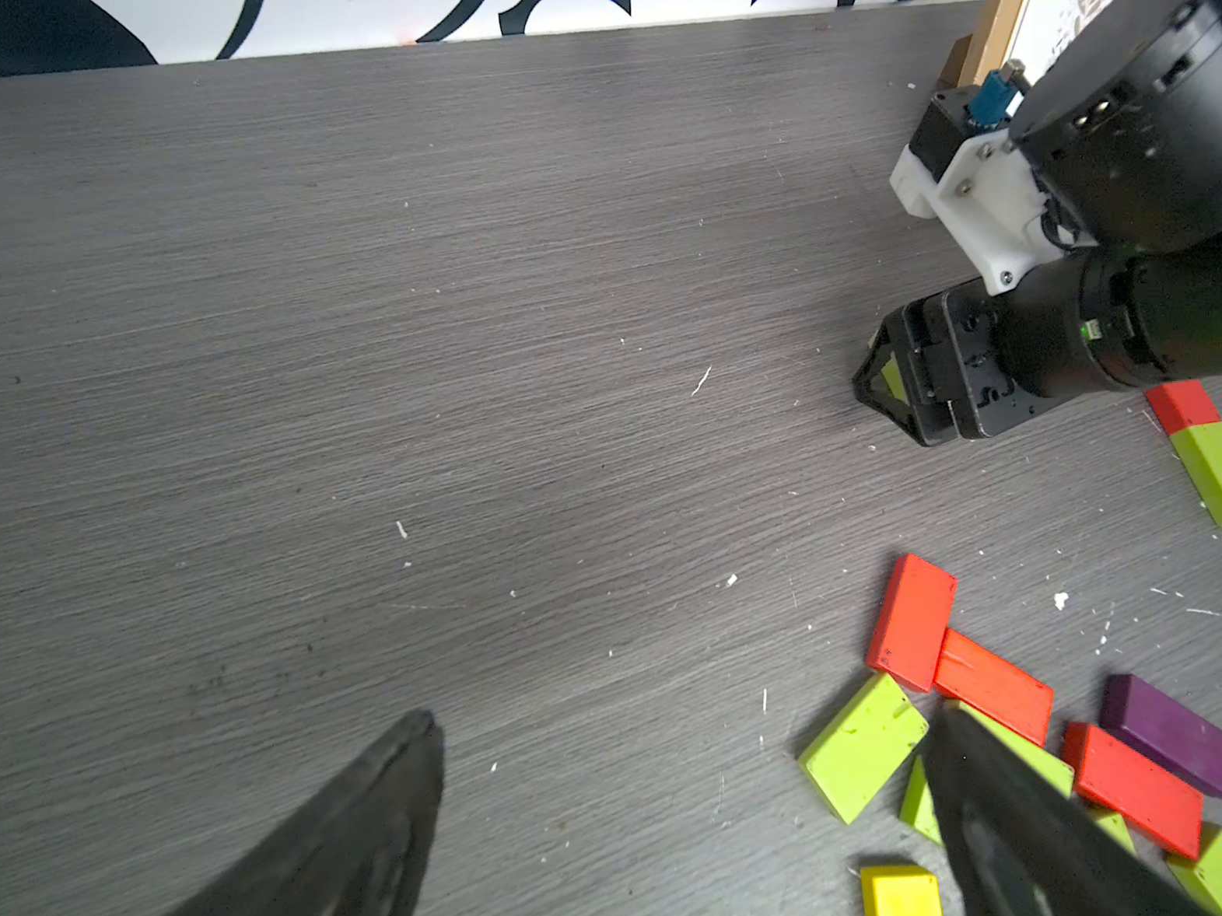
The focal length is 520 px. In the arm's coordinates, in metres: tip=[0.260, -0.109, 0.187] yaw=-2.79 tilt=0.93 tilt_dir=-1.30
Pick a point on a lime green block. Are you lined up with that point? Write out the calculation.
Lime green block: pixel (856, 753)
Where the gripper would land if it went straight down: (638, 731)
Error right in the picture ≈ 0.101 m
Error up in the picture ≈ -0.009 m
Picture right, in the arm's axes = (cos(yaw), sin(yaw)) = (cos(-2.79), sin(-2.79)) = (-0.939, -0.344)
Picture up, in the arm's axes = (-sin(yaw), cos(yaw)) = (0.344, -0.939)
Move = error right × picture right + error up × picture up = 0.101 × (-0.939, -0.344) + (-0.009) × (0.344, -0.939) = (-0.098, -0.026) m
New position = tip + move = (0.260, -0.109) + (-0.098, -0.026) = (0.162, -0.135) m
Distance to move = √((-0.098)² + (-0.026)²) = 0.101 m
Lined up (within 0.02 m)? 0.101 ≥ 0.02, so no
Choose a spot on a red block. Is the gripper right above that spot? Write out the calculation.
Red block: pixel (1121, 779)
Where the gripper would land if it went straight down: (638, 731)
Error right in the picture ≈ 0.232 m
Error up in the picture ≈ -0.021 m
Picture right, in the arm's axes = (cos(yaw), sin(yaw)) = (cos(-2.79), sin(-2.79)) = (-0.939, -0.344)
Picture up, in the arm's axes = (-sin(yaw), cos(yaw)) = (0.344, -0.939)
Move = error right × picture right + error up × picture up = 0.232 × (-0.939, -0.344) + (-0.021) × (0.344, -0.939) = (-0.225, -0.060) m
New position = tip + move = (0.260, -0.109) + (-0.225, -0.060) = (0.035, -0.169) m
Distance to move = √((-0.225)² + (-0.060)²) = 0.233 m
Lined up (within 0.02 m)? 0.233 ≥ 0.02, so no
